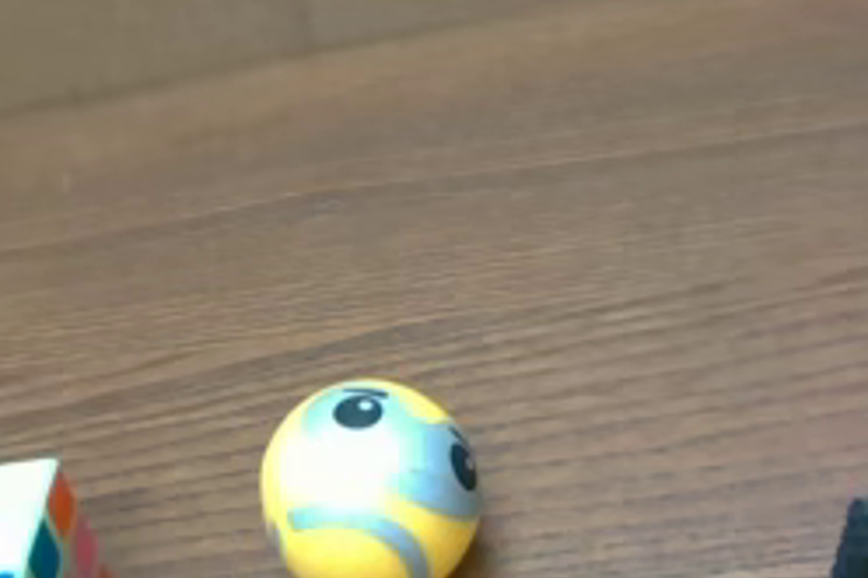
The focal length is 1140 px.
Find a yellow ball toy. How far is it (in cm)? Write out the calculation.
Location: (369, 460)
Endpoints: (268, 513), (475, 475)
Size in pixels = sqrt((475 - 268)^2 + (513 - 475)^2) = 210 px
Real size: about 5.3 cm
Distance from the camera = focal length * real size / size in pixels = 1140 * 5.3 / 210 = 28.8 cm
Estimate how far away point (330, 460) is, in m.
0.283
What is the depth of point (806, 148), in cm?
43.6
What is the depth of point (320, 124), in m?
0.562
